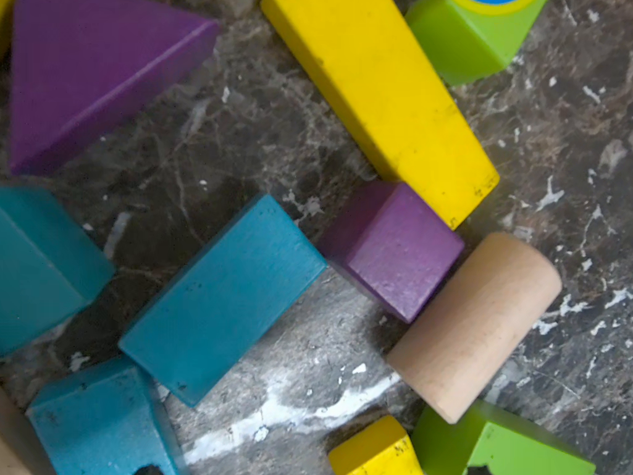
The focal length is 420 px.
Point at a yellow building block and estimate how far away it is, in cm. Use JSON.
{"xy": [375, 464], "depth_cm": 14.8}
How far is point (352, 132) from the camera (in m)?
0.137
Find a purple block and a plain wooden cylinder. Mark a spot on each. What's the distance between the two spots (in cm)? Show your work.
Purple block: at (388, 243), depth ≈ 11.9 cm
Plain wooden cylinder: at (474, 323), depth ≈ 13.5 cm
Offset in the image plane ≈ 3.9 cm
Depth offset = 13.5 - 11.9 = 1.6 cm
Total distance = sqrt(offset in the image plane^2 + depth offset^2) = sqrt(3.9^2 + 1.6^2) = 4.2 cm
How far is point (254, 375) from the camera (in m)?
0.145
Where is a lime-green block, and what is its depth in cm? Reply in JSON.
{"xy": [540, 469], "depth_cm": 15.2}
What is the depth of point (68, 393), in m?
0.114
